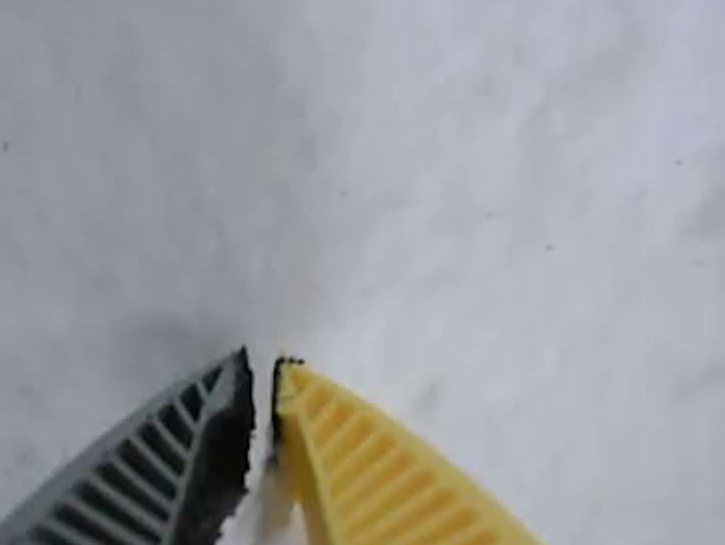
If you stretched a string from the point at (668, 112) straight to the point at (354, 26), how long would it be? Reply in plain English.
Around 4.5 cm, point to point.
Distance from the point at (38, 330) to the point at (610, 472)? Reply in plain English.
~8.6 cm
Tell me how far into the scene the point at (574, 182) sits, measured from the camera. Reply in plain English.
12.9 cm or so.
What depth does the camera see the point at (610, 472) at? Reply in plain English.
Maybe 13.7 cm.
What's the range from the camera to the point at (354, 26)? Reply in plain English.
Roughly 12.3 cm from the viewpoint.
